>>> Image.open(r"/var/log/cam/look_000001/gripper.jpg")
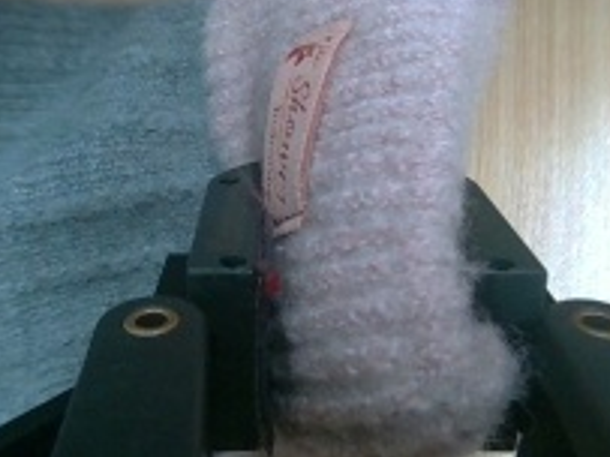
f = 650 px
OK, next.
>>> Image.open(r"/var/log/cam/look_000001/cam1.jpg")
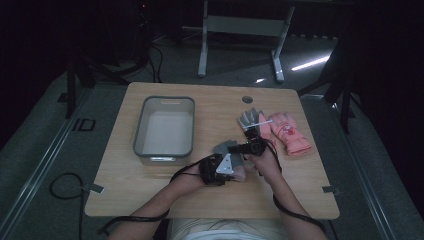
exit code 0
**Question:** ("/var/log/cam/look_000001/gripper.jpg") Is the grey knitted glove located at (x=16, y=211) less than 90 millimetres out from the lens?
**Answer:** Nope.

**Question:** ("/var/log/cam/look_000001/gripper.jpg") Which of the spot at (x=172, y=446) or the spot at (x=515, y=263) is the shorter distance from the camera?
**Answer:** The nearer one is the spot at (x=172, y=446).

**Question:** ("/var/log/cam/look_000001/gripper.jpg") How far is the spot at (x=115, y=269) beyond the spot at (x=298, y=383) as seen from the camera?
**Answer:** I'd say 40 millimetres.

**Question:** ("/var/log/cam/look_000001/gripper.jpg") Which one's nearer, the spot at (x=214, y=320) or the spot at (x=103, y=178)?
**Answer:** The spot at (x=214, y=320) is closer.

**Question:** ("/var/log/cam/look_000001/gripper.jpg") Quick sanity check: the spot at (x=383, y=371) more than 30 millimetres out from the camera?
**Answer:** Yep.

